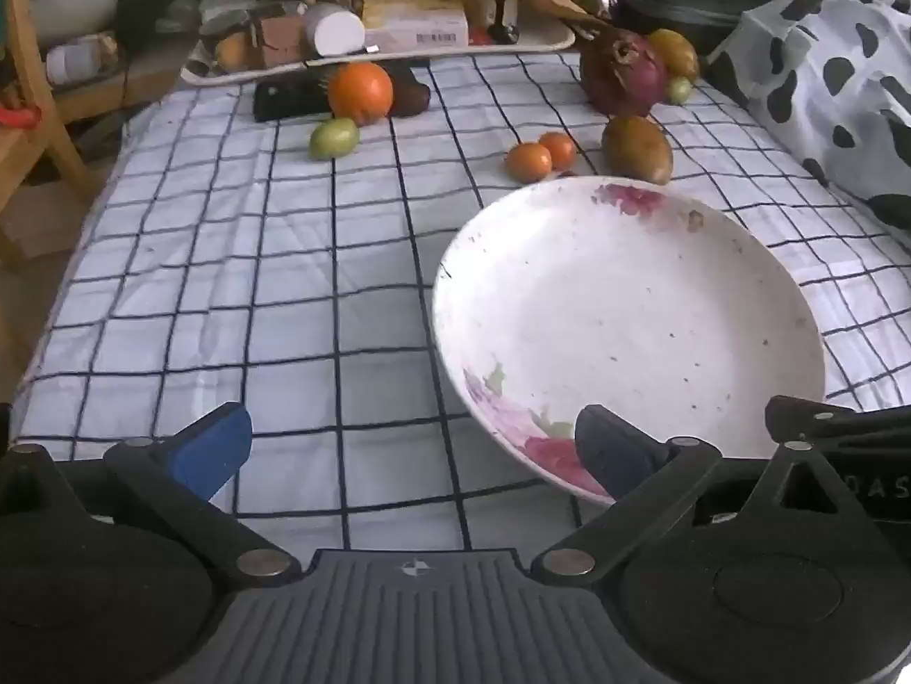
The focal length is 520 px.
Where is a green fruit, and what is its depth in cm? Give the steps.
Location: (335, 140)
Edges: (310, 139), (359, 139)
Size in pixels = 359 − 310 = 49 px
Real size ≈ 3.6 cm
Distance from the camera = focal length × real size / size in pixels = 520 × 3.6 / 49 = 38.2 cm
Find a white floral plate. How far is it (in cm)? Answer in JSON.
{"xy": [624, 296], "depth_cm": 26.3}
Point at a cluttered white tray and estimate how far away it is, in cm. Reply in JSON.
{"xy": [543, 33], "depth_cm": 52.1}
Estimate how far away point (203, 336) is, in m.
0.260
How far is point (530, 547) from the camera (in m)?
0.184
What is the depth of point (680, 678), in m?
0.036
